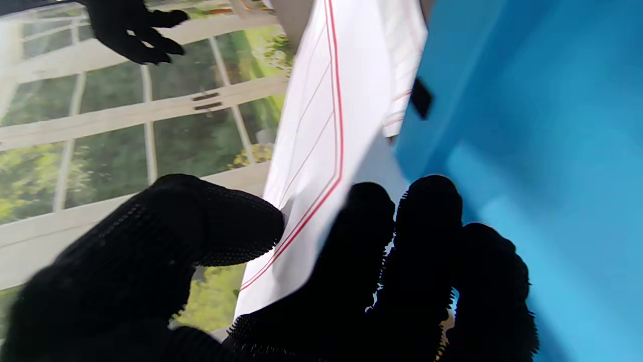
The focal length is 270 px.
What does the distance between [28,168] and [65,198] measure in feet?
0.39

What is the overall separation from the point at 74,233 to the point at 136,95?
1.248ft

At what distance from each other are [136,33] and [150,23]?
0.03 meters

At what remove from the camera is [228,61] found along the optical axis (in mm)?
802

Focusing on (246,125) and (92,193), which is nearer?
(92,193)

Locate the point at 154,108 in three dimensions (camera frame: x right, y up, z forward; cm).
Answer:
(-39.8, 20.8, 68.5)

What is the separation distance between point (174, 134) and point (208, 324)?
0.42 metres

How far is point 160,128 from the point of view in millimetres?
644

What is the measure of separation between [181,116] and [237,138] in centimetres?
15.3

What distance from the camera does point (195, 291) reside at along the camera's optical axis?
47.6cm

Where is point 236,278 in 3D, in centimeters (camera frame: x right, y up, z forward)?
(-14.0, -15.6, 49.6)

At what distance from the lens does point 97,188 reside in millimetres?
556

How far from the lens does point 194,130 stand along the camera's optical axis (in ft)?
2.13

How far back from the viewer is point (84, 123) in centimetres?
64.1

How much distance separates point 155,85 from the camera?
728mm

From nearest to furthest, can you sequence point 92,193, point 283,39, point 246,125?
point 92,193 < point 246,125 < point 283,39

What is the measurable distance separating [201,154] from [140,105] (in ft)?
0.78

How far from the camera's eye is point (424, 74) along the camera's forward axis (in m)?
0.18

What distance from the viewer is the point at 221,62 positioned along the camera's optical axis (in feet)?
2.61

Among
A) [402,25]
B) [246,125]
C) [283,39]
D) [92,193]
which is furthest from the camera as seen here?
[283,39]

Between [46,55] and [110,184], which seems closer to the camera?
[110,184]

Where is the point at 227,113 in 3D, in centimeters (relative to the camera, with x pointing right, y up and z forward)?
(-21.7, 19.7, 69.2)

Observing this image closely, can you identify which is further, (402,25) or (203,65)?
(203,65)
